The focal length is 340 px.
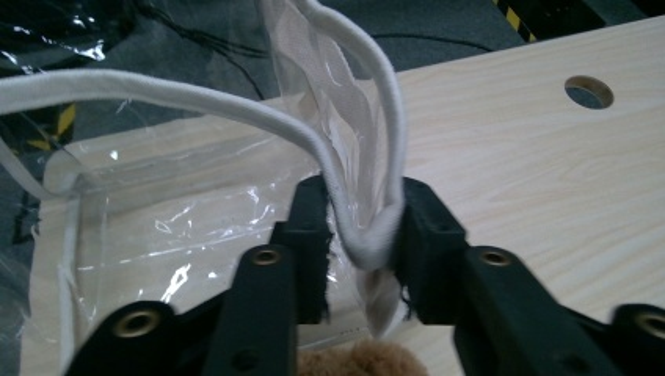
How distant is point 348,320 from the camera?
252 millimetres

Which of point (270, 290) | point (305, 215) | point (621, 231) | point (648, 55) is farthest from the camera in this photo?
point (648, 55)

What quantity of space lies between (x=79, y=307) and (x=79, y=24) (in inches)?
62.04

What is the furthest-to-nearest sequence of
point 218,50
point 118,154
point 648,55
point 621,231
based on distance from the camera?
point 218,50 → point 648,55 → point 118,154 → point 621,231

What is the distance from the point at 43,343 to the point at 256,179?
0.20 meters

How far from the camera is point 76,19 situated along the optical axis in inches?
53.24

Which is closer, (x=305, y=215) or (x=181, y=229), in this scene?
(x=305, y=215)

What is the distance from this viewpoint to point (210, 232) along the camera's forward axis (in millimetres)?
286

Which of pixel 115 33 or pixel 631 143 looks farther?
pixel 115 33

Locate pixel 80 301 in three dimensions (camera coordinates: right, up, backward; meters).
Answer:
(-0.193, -0.087, -0.258)

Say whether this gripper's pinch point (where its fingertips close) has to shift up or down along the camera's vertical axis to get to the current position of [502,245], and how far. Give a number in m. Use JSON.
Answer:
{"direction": "down", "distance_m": 0.040}

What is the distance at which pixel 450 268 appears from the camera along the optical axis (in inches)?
3.02

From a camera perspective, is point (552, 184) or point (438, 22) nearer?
point (552, 184)

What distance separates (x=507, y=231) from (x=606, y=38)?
0.31 metres

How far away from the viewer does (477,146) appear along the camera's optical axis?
33.1 centimetres

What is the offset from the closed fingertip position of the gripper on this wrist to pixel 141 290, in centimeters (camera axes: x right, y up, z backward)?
(-15.8, -7.2, -14.9)

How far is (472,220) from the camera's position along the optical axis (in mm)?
293

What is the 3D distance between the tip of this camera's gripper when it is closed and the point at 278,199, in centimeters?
19.7

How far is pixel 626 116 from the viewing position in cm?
34.9

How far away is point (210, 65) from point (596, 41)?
122.7 cm

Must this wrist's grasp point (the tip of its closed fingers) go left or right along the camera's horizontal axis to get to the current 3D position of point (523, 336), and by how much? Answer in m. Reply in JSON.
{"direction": "right", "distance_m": 0.020}

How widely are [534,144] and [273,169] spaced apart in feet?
0.83

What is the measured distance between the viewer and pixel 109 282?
266 mm

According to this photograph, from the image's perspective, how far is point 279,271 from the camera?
0.219 ft

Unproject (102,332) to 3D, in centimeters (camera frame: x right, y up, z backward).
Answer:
(-3.8, -2.4, -5.7)

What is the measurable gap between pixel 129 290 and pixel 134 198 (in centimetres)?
8.3

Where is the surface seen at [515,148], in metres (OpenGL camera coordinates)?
(0.177, 0.039, -0.329)
